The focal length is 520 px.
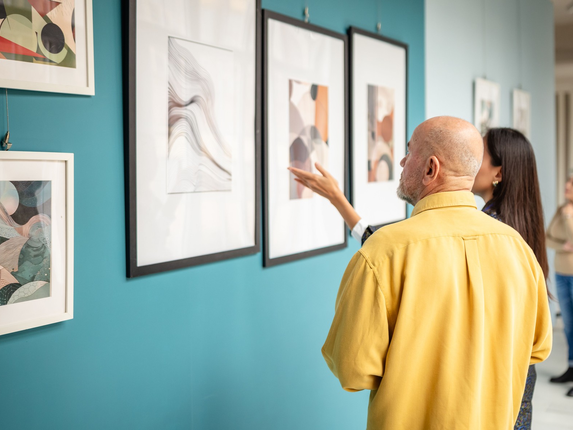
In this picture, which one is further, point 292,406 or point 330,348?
point 292,406

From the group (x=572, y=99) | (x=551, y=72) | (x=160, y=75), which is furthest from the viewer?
(x=572, y=99)

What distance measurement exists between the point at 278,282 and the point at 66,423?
1.11 metres

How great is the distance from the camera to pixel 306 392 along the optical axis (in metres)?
2.58

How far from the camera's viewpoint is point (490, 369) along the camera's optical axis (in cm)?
146

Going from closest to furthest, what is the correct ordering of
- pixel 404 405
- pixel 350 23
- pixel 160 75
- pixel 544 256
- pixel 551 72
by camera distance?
pixel 404 405 < pixel 160 75 < pixel 544 256 < pixel 350 23 < pixel 551 72

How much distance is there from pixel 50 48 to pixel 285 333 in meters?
1.59

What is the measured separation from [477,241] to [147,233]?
40.6 inches

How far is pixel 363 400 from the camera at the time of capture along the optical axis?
3.06m

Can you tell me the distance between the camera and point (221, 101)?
2.01 metres

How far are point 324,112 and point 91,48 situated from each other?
1.35 meters

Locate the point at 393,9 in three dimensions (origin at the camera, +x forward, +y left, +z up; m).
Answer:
(3.19, -0.66, 1.26)

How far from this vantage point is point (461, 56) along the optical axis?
421 centimetres

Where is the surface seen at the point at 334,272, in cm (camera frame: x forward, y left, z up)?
(282, -26, -31)

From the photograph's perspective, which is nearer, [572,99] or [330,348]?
[330,348]

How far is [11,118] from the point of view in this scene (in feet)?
4.41

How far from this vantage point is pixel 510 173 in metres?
2.21

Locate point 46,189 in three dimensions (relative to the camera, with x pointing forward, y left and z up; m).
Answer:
(1.41, 0.66, 0.07)

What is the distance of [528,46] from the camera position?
19.2ft

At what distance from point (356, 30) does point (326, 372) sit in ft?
5.99

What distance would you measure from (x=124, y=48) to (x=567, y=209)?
14.7 feet

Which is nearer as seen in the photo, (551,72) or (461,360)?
(461,360)

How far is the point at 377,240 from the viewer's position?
1380 millimetres
